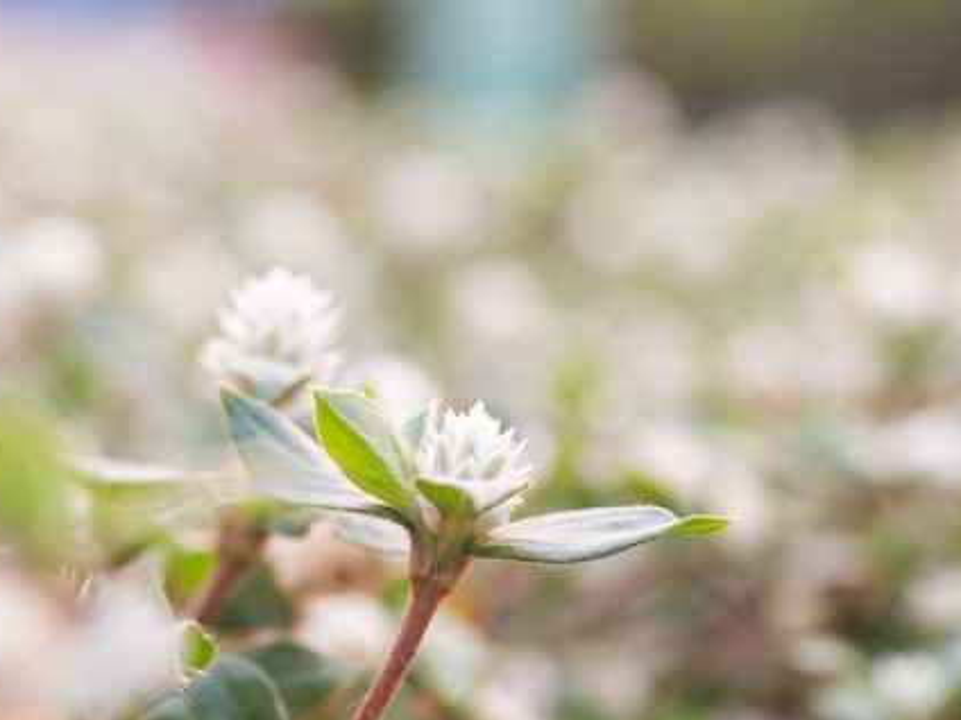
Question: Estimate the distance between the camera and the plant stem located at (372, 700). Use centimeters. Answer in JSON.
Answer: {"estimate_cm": 30.6}

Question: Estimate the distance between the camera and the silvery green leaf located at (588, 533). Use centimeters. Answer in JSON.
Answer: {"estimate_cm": 30.3}

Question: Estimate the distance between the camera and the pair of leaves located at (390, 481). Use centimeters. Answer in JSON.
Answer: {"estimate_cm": 29.9}

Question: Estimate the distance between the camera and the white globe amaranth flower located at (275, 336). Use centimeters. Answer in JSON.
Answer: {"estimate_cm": 34.4}

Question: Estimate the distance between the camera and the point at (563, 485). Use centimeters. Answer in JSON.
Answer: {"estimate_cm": 46.4}

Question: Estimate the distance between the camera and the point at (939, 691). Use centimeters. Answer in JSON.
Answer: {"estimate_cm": 42.5}

